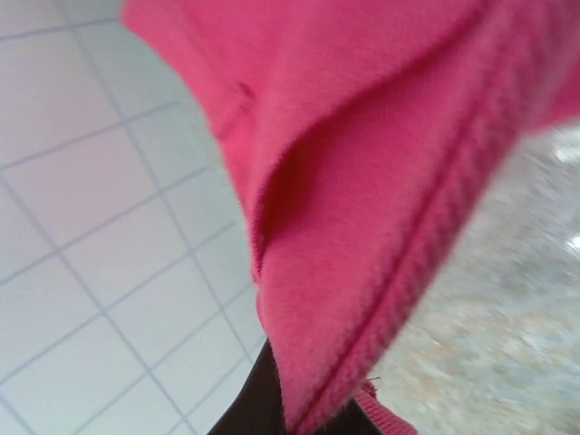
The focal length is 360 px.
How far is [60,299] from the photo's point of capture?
0.927 ft

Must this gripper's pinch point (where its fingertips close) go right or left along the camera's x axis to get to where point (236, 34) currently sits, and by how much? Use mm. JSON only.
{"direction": "left", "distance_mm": 33}

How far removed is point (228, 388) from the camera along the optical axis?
0.380 metres

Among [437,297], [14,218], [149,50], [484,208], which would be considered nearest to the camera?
[484,208]

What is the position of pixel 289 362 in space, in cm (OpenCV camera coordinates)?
(0.0, 2.8, 7.1)

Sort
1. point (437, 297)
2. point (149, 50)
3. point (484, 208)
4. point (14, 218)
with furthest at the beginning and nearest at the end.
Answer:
point (149, 50) > point (14, 218) > point (437, 297) > point (484, 208)

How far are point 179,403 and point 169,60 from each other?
12.13 inches

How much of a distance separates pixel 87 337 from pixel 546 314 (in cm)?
32.5

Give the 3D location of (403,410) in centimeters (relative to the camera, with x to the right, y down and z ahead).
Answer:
(9.9, 16.4, 30.3)

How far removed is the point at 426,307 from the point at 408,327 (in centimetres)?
2.8

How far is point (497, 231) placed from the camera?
172mm

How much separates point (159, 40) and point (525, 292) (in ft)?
0.901

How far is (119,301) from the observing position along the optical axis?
312 mm

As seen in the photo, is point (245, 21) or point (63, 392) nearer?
point (245, 21)

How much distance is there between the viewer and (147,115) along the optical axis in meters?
0.335

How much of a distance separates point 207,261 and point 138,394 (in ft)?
0.448

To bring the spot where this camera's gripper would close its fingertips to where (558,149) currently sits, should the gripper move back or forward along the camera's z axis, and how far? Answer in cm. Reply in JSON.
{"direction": "forward", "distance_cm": 4.3}

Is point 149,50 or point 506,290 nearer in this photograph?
point 506,290

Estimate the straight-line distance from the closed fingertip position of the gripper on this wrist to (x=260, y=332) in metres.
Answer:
0.331

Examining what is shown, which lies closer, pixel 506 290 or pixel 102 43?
pixel 506 290

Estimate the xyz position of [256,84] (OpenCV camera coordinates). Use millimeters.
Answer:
(-19, -82, 214)

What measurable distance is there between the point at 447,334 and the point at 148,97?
12.69 inches

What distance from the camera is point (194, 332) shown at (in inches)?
14.05

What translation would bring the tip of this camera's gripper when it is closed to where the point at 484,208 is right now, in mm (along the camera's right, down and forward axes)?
(93, -39, 74)

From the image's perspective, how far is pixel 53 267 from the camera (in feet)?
0.921

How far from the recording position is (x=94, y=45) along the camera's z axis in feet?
1.005

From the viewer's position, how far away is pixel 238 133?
243mm
